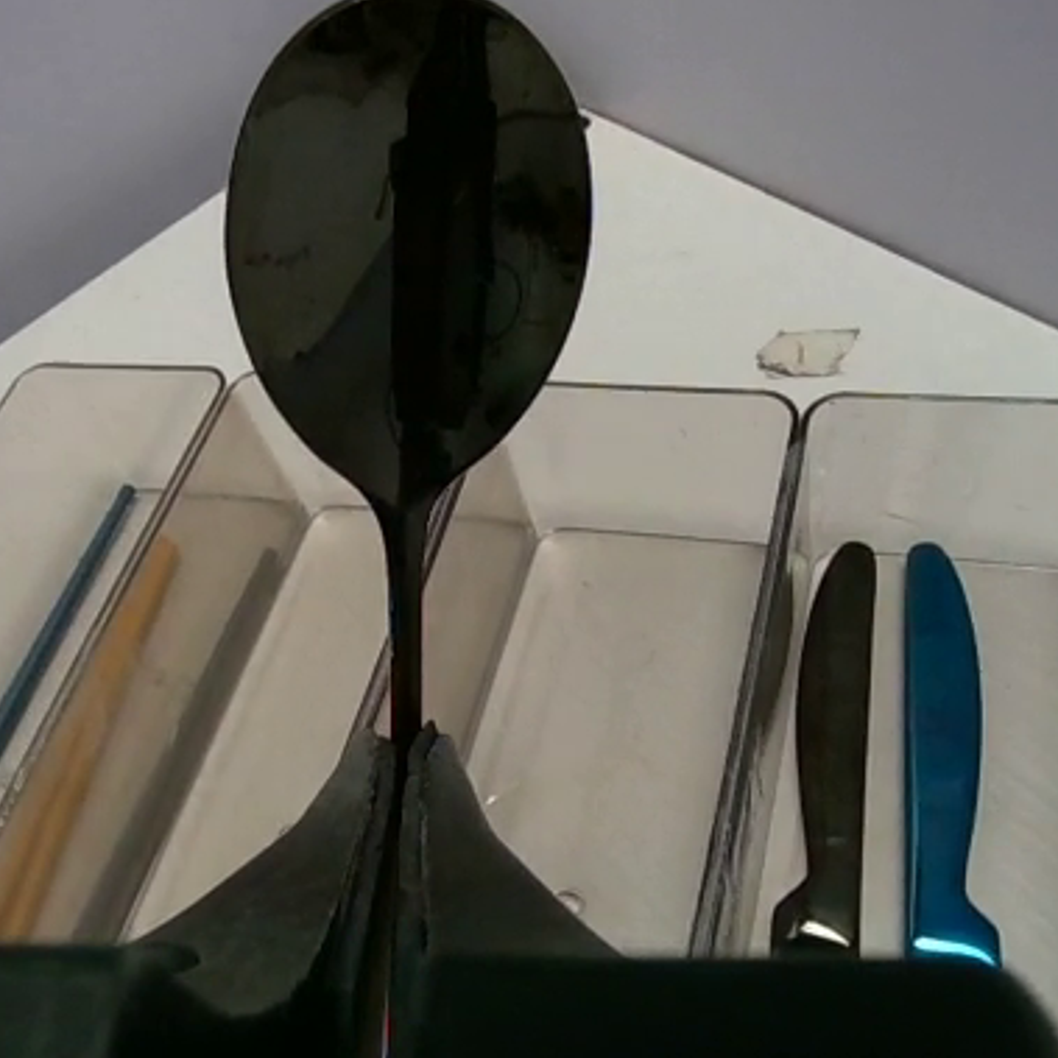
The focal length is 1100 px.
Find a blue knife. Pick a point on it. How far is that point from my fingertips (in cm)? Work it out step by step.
Where the fingertips would meet: at (406, 761), depth ≈ 14.9 cm
Blue knife: at (944, 928), depth ≈ 23.3 cm
Forward = object depth - fingertip depth = 23.3 - 14.9 = 8.4 cm
Right of the fingertips ≈ 11.2 cm
Down from the fingertips ≈ 4.5 cm
Straight-line distance = √(forward² + right² + down²) = √(8.4² + 11.2² + 4.5²) = 14.7 cm
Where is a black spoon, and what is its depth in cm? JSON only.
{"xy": [411, 202], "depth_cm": 11.4}
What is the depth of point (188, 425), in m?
0.35
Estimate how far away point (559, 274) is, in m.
0.12
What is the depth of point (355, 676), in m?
0.32
